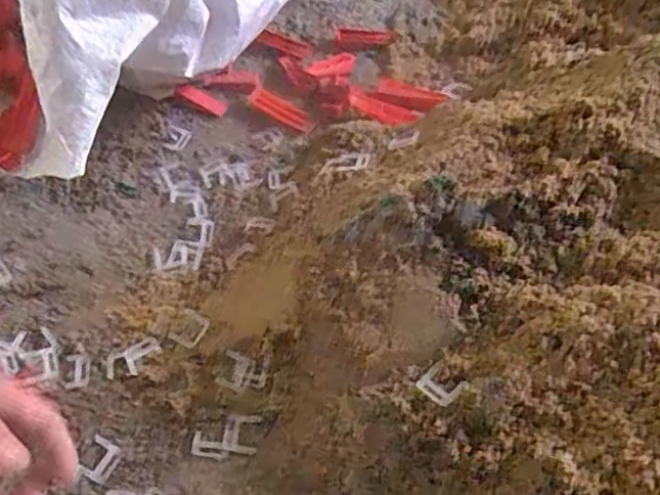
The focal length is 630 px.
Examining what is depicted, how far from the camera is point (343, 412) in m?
0.516

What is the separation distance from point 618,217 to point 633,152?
0.063 m

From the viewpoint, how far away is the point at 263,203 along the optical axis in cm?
65.6

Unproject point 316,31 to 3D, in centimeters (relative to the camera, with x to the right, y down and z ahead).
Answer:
(-1.7, -27.9, 81.3)

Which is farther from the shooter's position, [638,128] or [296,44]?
[296,44]

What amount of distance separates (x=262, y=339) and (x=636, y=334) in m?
0.298

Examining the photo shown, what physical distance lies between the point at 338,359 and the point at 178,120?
355 millimetres

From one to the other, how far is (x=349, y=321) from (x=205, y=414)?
0.155 meters

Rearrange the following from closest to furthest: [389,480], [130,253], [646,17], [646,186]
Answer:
[389,480] < [646,186] < [130,253] < [646,17]

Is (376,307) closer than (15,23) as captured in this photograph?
Yes

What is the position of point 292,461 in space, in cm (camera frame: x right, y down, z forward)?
(-3.1, 17.7, 52.1)

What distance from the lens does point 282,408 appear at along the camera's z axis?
1.771 feet

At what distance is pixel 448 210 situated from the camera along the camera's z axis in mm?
525

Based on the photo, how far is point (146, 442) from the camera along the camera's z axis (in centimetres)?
53.4

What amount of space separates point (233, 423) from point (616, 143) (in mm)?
414

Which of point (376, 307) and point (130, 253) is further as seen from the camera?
point (130, 253)

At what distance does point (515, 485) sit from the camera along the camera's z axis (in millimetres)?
446

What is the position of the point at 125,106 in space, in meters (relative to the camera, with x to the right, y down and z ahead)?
(-0.230, -0.158, 0.706)

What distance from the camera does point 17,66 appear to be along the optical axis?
0.690m

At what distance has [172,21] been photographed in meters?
0.578

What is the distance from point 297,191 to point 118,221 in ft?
0.611

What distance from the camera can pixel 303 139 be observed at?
2.304 ft

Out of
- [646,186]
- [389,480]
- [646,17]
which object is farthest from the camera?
[646,17]
